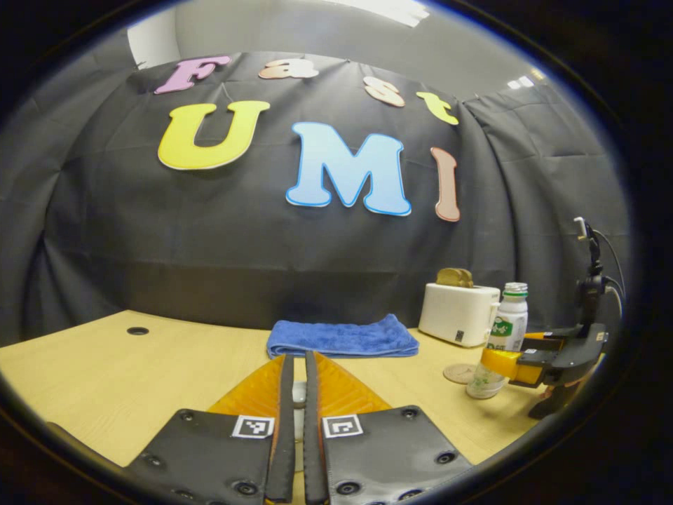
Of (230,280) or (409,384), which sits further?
(230,280)

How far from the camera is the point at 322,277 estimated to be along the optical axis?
597 millimetres

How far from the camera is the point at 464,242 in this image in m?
0.747

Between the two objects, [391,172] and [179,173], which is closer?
[179,173]

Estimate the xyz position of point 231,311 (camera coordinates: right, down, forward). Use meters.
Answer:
(-0.285, 0.185, 0.549)

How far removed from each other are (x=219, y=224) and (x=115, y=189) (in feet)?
1.375

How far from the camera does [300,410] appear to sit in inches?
2.55

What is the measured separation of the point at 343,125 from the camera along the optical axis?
0.653 meters

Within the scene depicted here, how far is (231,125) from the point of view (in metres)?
0.551

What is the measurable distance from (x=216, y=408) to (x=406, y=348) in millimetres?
503

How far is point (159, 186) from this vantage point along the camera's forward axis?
0.473 m

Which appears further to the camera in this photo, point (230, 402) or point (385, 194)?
point (385, 194)

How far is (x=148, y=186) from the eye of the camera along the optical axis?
46.1cm

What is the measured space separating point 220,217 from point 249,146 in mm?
265

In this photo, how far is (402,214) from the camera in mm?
662

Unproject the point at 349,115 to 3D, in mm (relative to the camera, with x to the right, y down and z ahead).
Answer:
(74, -557, 666)

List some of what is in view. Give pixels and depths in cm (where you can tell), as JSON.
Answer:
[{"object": "round coaster", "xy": [459, 374], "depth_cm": 33.4}, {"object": "bottle", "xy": [504, 330]}, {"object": "pale knob", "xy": [299, 395], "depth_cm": 7.7}, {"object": "folded blue towel", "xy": [342, 338], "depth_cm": 48.2}]

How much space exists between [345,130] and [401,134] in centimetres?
22.5
